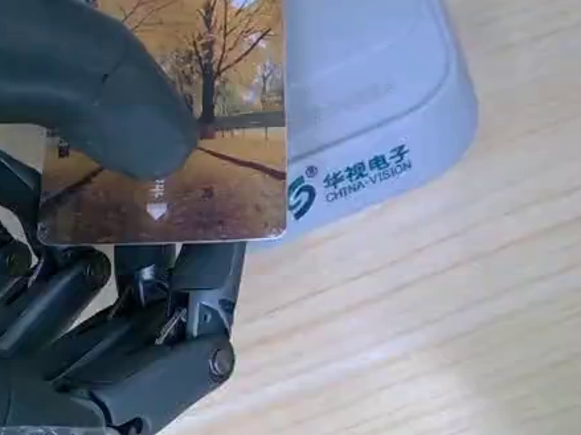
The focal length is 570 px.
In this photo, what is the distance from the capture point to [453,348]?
18.1cm

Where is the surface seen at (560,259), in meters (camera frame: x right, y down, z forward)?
(0.078, 0.013, 0.186)

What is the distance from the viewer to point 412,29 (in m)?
0.151

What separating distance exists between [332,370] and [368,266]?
33 millimetres

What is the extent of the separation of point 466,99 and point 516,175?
3.8 cm

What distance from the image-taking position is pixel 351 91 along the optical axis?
0.491 ft

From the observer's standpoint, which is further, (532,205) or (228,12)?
(532,205)

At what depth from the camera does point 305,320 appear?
0.562 ft

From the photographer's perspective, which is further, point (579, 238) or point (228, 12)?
point (579, 238)

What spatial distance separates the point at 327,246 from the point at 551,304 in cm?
7.1

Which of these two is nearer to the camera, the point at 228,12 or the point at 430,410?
the point at 228,12

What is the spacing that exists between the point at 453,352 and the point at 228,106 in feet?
0.349

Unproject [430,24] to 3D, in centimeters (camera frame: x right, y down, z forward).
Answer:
(3.4, -4.8, 15.1)

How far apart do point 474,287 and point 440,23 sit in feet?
0.253

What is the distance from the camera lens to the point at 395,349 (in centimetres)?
17.8

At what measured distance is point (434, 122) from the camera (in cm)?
15.4

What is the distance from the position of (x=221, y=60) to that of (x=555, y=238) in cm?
11.8

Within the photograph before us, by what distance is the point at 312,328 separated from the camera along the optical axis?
172mm

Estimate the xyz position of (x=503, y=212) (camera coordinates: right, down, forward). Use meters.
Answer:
(0.061, -0.001, 0.181)

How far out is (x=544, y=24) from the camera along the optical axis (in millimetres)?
179

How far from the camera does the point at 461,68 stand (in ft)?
0.506
